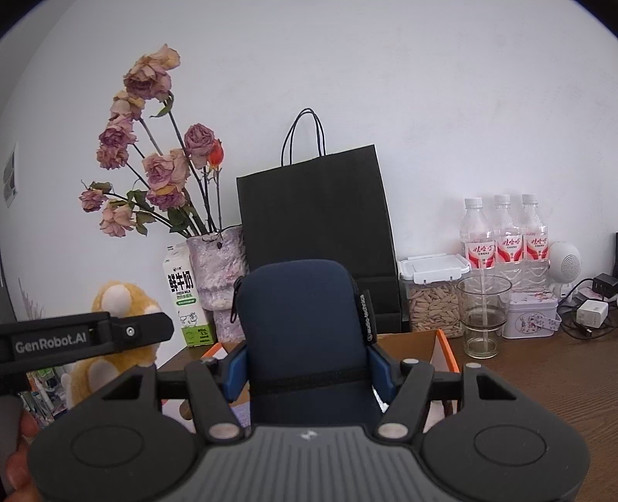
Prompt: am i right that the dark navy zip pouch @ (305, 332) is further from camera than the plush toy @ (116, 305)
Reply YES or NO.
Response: NO

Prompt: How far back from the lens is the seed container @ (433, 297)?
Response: 42.6 centimetres

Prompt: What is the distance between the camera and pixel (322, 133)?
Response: 47.2 centimetres

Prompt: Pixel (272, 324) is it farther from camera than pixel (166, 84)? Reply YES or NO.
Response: NO

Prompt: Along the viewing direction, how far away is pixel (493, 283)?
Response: 37.7 centimetres

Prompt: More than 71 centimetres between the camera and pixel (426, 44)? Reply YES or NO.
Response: NO

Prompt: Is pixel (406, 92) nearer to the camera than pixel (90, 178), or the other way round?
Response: Pixel (406, 92)

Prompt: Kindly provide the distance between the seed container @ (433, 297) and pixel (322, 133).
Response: 34.4 centimetres

